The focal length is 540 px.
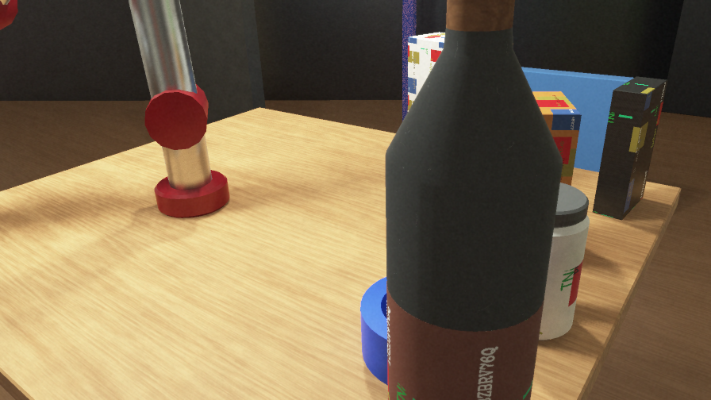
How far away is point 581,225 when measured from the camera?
0.445m

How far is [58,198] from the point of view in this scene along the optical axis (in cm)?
81.8

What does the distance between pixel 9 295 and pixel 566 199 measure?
0.582 m

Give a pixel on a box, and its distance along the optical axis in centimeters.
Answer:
(628, 145), 65.4 centimeters

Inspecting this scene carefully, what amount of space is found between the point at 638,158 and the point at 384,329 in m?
0.434

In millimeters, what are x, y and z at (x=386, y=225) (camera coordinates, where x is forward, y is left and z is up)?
(287, -17, -13)

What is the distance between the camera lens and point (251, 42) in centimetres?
204.8

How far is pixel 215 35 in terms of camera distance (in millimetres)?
2111

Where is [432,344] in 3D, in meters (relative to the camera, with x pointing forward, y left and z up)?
(0.278, -0.040, -0.075)

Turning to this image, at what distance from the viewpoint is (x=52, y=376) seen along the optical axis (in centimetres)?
46.9

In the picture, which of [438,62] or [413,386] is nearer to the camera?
[438,62]

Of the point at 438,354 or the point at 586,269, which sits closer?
the point at 438,354

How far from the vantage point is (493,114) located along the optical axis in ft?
0.773

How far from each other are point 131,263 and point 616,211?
609 mm

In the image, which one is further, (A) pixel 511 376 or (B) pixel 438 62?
(A) pixel 511 376

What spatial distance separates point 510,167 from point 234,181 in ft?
2.210

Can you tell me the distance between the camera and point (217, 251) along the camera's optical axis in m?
0.655

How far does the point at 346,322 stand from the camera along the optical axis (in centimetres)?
52.2
